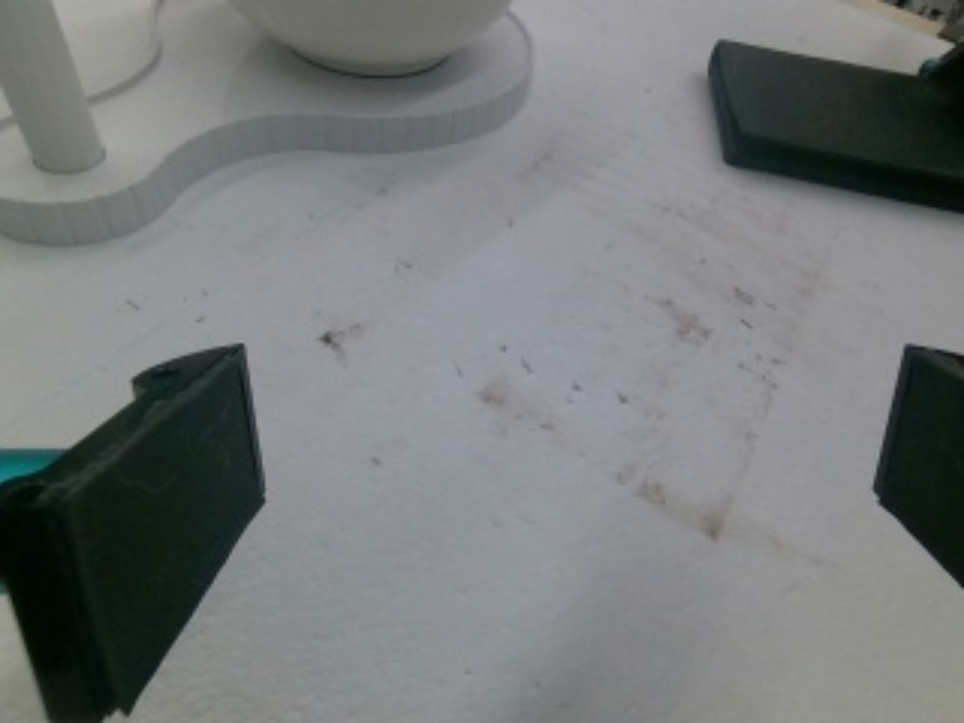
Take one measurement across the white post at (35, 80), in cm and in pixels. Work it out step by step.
Real size ≈ 2.0 cm
Endpoints: (7, 94), (72, 64)
Size in pixels = sqrt((72 - 7)^2 + (94 - 64)^2) = 72 px
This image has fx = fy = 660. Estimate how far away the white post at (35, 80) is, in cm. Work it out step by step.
Distance from the camera = focal length * real size / size in pixels = 660 * 2.0 / 72 = 18.3 cm
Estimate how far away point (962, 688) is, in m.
0.16
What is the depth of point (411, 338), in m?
0.20
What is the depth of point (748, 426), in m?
0.20
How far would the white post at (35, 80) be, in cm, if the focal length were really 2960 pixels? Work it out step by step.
Distance from the camera = focal length * real size / size in pixels = 2960 * 2.0 / 72 = 82.2 cm
